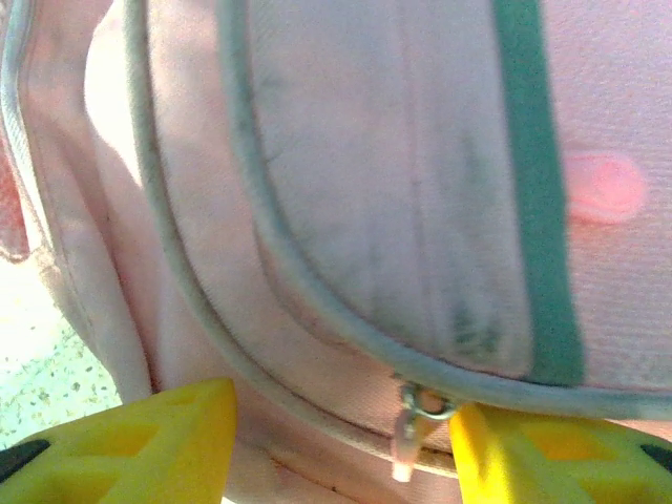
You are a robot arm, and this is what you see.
Could you check if point (85, 376) is closer to the camera than 10 centimeters? (yes/no) Answer: no
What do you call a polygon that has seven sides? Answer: A heptagon
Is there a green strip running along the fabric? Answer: Yes, a green strip runs down the fabric on the right side.
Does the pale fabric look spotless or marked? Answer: It looks marked, with dark smudges on it.
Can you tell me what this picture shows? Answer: It is a close-up of a pale pink fabric item, which looks like a bag, with curved grey piping, a green strip and a small metal ring, seen above two yellow gripper fingers.
From where this photo was taken, how far away is point (525, 438)? No need to be exact. Answer: 7 centimeters
Q: distance between the grey piping @ (189, 273) and point (525, 438)? No need to be exact. Answer: 7 centimeters
